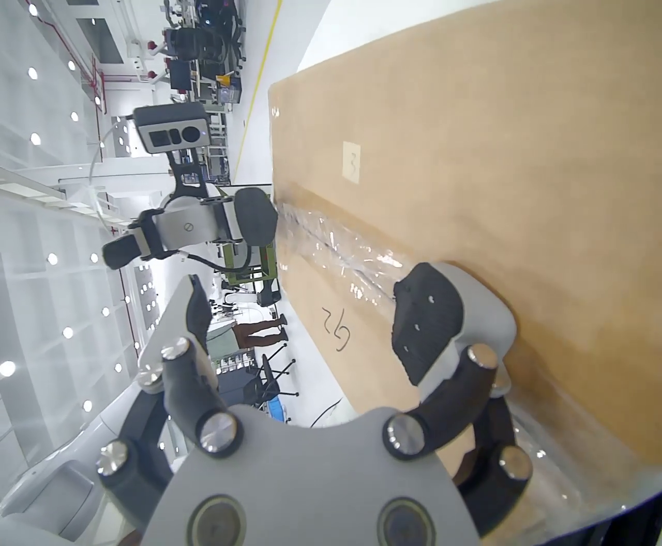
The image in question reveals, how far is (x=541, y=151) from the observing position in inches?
2.50

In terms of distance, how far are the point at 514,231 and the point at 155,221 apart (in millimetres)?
271

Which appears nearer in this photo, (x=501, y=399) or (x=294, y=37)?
(x=501, y=399)

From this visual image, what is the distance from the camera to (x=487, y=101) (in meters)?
0.07

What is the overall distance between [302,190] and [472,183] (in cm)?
14.6

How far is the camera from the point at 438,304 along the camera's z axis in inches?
3.30

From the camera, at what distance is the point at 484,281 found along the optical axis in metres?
0.09

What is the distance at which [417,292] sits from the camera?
0.09 m

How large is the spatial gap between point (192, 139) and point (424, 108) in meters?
0.23

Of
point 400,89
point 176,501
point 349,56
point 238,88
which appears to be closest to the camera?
point 176,501

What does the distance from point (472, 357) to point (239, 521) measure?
0.215ft

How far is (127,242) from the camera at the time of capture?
7.88 inches

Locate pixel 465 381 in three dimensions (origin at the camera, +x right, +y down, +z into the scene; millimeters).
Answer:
(38, 31, 63)

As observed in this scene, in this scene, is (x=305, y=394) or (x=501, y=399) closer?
(x=501, y=399)

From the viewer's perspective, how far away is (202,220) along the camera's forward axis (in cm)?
25.0

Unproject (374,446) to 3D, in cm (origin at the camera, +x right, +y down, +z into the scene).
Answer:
(1.2, 4.0, 5.3)

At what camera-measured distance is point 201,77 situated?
3808 millimetres

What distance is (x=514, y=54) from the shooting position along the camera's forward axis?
63mm

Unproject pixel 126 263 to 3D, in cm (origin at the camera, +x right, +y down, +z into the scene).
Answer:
(-15.8, 0.0, 19.7)

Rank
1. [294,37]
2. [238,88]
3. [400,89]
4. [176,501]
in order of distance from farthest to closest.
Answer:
1. [238,88]
2. [294,37]
3. [400,89]
4. [176,501]

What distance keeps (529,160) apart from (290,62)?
9.043 feet

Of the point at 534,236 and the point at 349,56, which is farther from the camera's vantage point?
the point at 349,56

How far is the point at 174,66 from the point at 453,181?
5131mm
